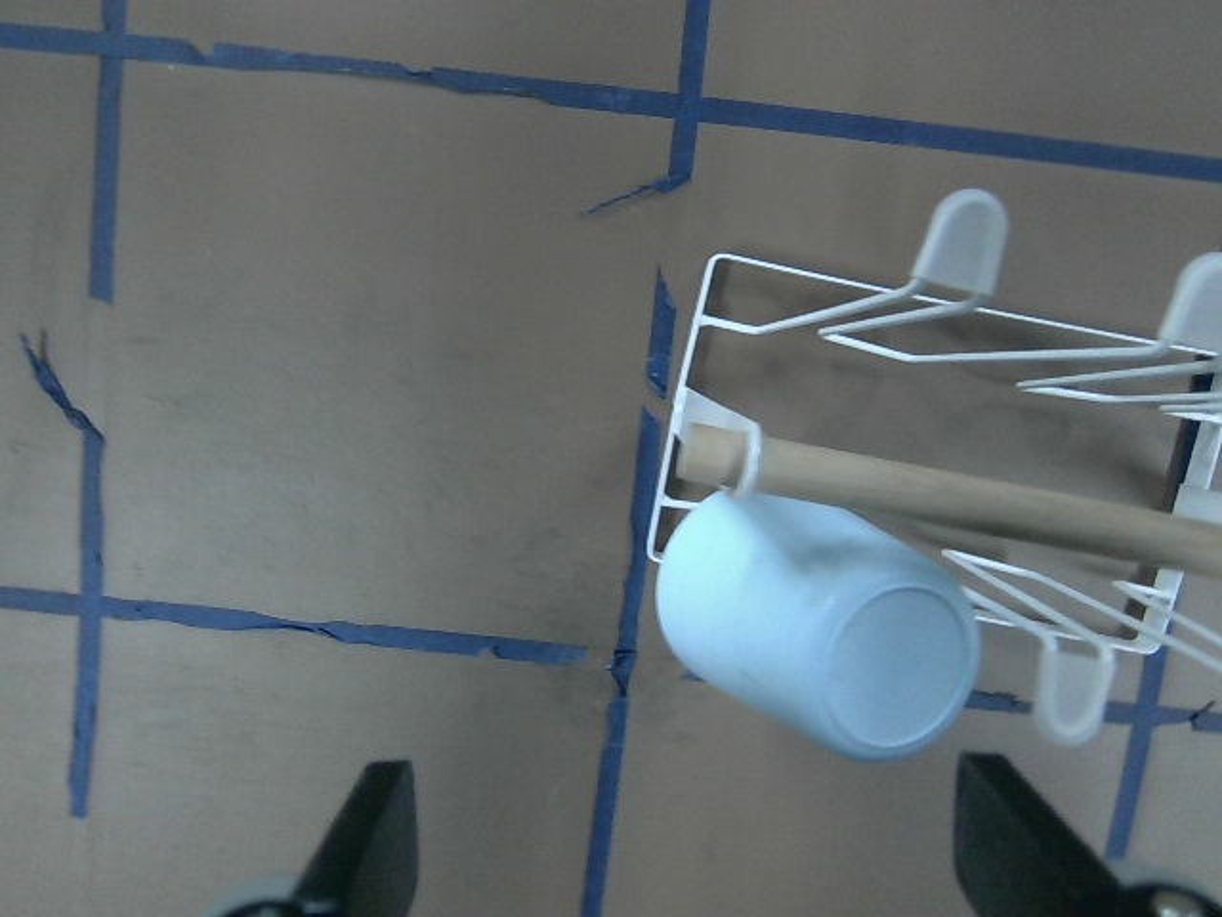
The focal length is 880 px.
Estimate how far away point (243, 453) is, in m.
0.382
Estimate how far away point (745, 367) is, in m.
0.378
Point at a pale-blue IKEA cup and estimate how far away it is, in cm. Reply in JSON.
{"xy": [795, 606], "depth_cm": 23.8}
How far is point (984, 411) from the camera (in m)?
0.382
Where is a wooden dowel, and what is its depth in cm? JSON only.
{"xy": [808, 472], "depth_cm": 20.6}
